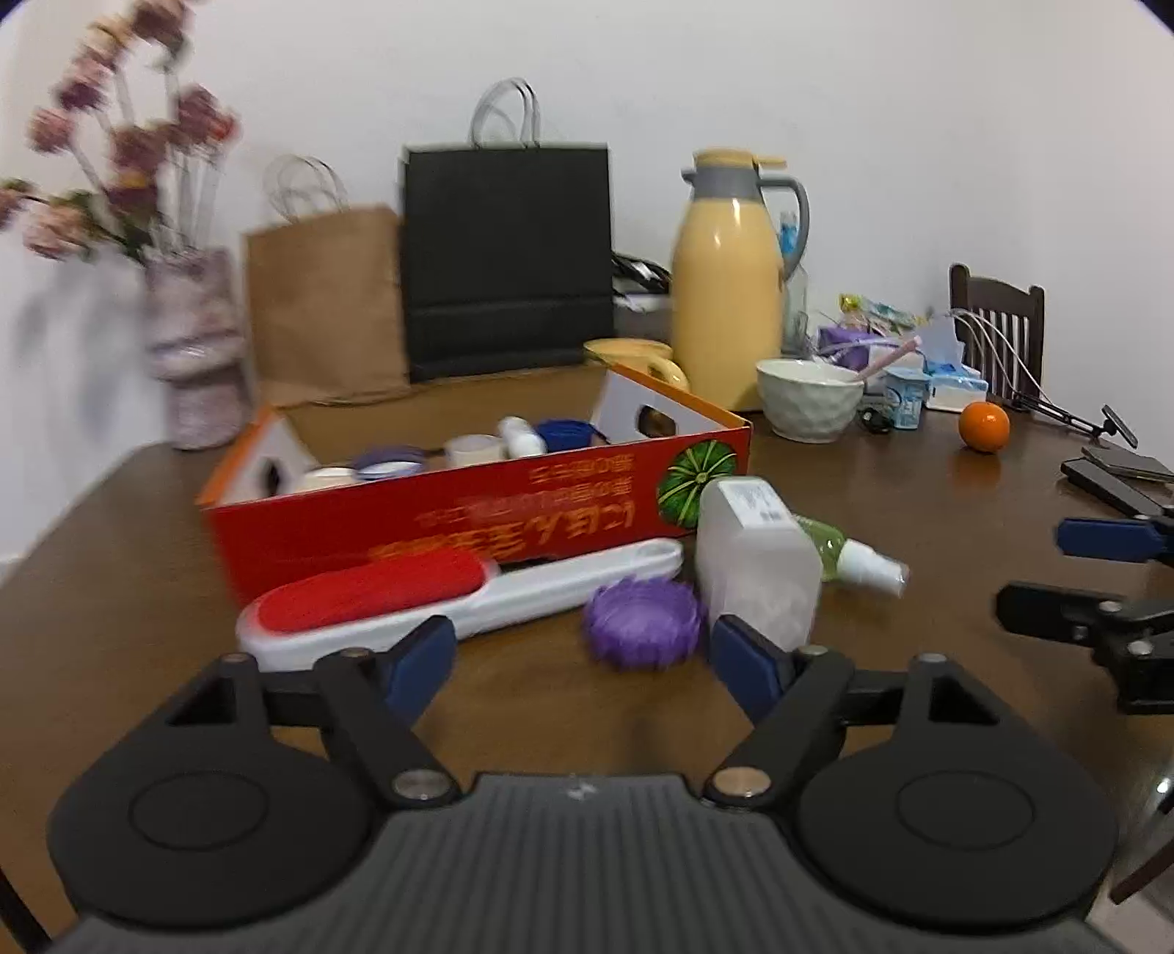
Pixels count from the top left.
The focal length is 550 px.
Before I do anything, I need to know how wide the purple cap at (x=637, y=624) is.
53 mm
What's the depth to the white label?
246 mm
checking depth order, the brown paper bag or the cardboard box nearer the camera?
the cardboard box
